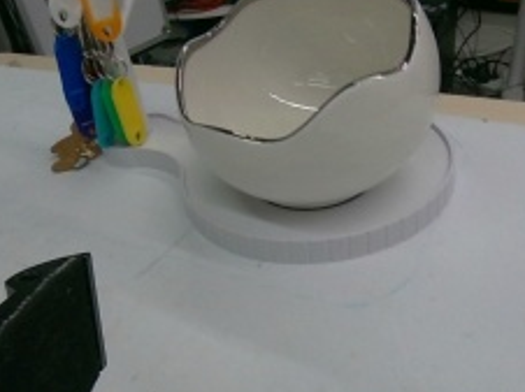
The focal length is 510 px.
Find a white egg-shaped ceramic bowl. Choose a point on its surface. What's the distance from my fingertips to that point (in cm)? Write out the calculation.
Where the fingertips would meet: pixel (325, 281), depth: about 11.2 cm
White egg-shaped ceramic bowl: pixel (307, 80), depth: about 30.6 cm
Forward = object depth - fingertip depth = 30.6 - 11.2 = 19.4 cm
Right of the fingertips: about 0.5 cm
Down from the fingertips: about -11.1 cm
Distance = sqrt(forward^2 + right^2 + down^2) = sqrt(19.4^2 + 0.5^2 + (-11.1)^2) = 22.4 cm
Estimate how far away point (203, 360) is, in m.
0.220
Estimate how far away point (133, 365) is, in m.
0.223
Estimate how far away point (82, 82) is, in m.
0.327
